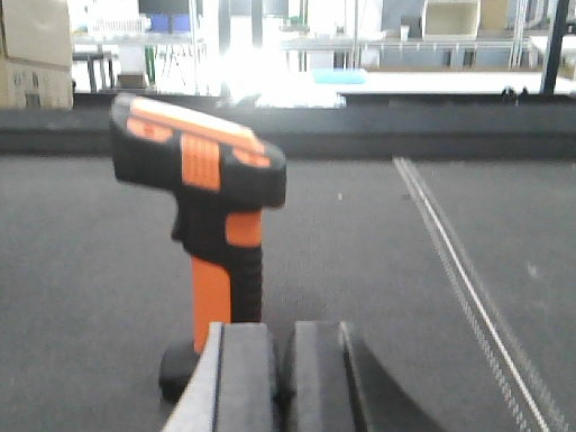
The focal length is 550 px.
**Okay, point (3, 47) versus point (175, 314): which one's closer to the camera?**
point (175, 314)

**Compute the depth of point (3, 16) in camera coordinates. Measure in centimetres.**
95.3

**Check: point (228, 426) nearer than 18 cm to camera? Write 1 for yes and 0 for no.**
1

